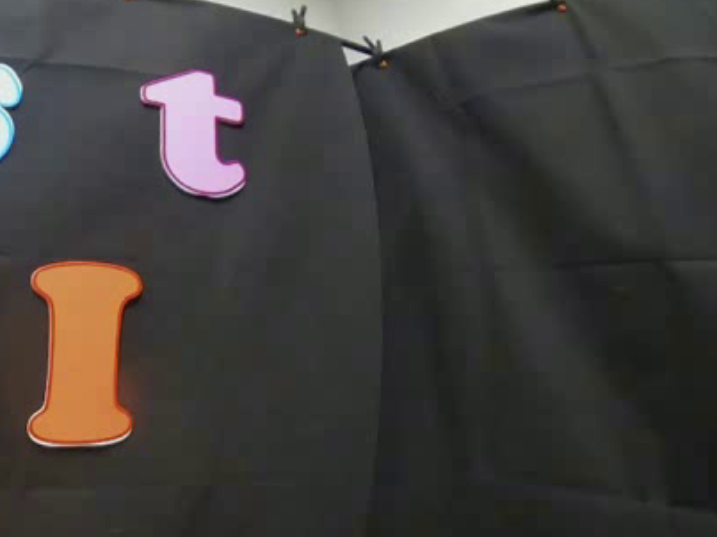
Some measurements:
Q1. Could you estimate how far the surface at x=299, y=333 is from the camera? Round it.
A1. approximately 100 cm

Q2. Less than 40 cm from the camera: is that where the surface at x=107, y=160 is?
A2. no

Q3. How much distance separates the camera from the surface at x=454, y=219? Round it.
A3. approximately 110 cm

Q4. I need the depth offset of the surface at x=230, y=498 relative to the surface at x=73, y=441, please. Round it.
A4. approximately 14 cm

